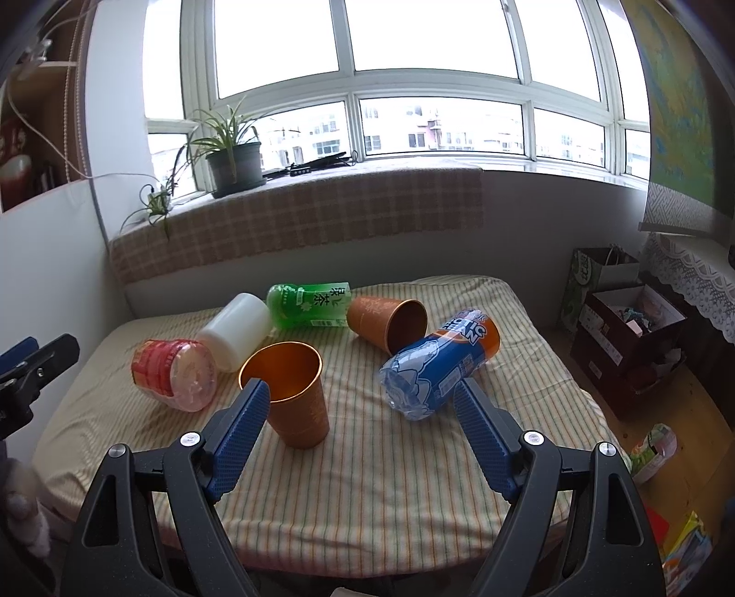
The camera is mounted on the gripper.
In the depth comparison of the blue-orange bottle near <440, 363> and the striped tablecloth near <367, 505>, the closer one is the striped tablecloth.
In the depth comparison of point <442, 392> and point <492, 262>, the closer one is point <442, 392>.
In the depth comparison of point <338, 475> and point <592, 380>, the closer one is point <338, 475>.
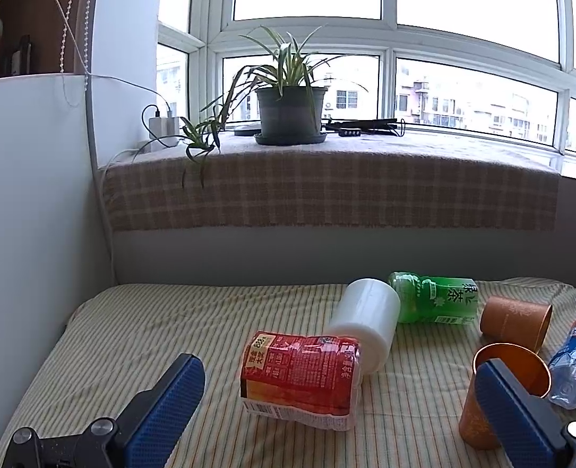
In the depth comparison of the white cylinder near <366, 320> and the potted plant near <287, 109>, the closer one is the white cylinder.
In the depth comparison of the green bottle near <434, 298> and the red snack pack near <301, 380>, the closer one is the red snack pack.
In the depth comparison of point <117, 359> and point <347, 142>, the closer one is point <117, 359>.
